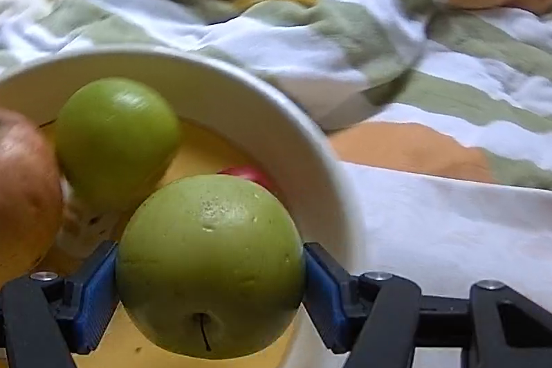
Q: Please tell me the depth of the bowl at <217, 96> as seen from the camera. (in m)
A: 0.233 m
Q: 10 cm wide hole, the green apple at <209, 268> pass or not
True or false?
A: true
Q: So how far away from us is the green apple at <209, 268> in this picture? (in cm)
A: 11.1 cm
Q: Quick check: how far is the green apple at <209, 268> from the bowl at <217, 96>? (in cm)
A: 13.0 cm
